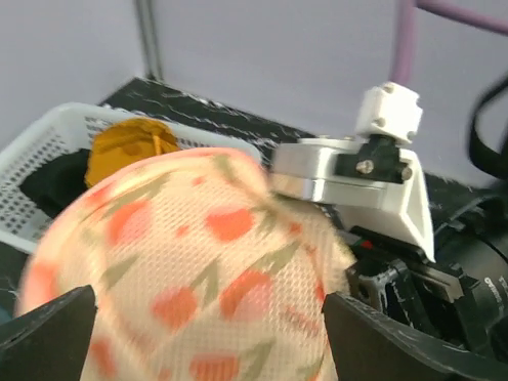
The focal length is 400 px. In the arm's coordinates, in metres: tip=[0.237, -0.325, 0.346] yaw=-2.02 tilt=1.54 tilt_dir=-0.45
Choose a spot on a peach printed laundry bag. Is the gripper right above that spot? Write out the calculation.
Peach printed laundry bag: pixel (209, 378)
Where the gripper would land: (213, 343)
Gap right in the picture: about -0.002 m
Gap up in the picture: about -0.011 m
Picture right, in the arm's axes = (cos(yaw), sin(yaw)) = (cos(-2.02), sin(-2.02)) = (-0.434, -0.901)
Picture up, in the arm's axes = (-sin(yaw), cos(yaw)) = (0.901, -0.434)
Move = gap right * picture right + gap up * picture up = -0.002 * (-0.434, -0.901) + (-0.011) * (0.901, -0.434) = (-0.009, 0.007) m
Target = tip + move = (0.237, -0.325) + (-0.009, 0.007) = (0.228, -0.318) m
Length of the move = sqrt((-0.009)^2 + 0.007^2) = 0.011 m
Lined up (within 0.02 m)? 0.011 < 0.02, so yes
